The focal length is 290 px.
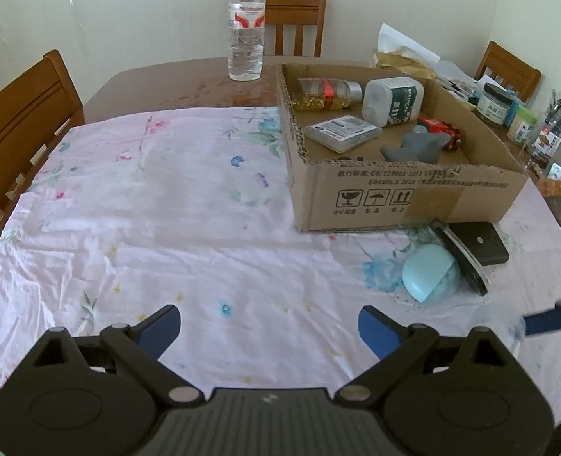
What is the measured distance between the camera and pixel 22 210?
255 mm

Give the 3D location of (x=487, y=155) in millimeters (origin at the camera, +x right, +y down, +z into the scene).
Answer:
(256, -91, 286)

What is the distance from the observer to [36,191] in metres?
0.28

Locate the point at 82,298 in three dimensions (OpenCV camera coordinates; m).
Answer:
(-0.163, 0.057, 0.196)

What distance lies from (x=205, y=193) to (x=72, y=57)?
1.39 metres

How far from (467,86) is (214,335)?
0.79m

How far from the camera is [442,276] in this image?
0.21m

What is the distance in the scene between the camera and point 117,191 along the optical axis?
0.909 ft

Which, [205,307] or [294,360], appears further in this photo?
[205,307]

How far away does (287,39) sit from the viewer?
3.456ft

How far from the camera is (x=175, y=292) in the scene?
21.1 cm

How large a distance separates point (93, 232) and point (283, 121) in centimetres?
23.5

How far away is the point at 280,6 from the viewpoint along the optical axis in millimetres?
932

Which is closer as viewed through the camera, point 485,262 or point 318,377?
point 318,377

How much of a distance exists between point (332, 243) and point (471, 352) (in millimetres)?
183

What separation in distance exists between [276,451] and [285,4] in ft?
4.26

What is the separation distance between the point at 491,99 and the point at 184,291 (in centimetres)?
63.8

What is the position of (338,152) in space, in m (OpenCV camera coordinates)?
(0.061, -0.080, 0.296)

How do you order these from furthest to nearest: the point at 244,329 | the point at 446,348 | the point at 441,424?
the point at 244,329 → the point at 446,348 → the point at 441,424

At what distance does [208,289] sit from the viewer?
215 millimetres

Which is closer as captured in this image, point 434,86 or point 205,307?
point 205,307

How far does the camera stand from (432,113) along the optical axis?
1.296ft

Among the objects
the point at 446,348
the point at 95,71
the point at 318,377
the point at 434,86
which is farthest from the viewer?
the point at 95,71
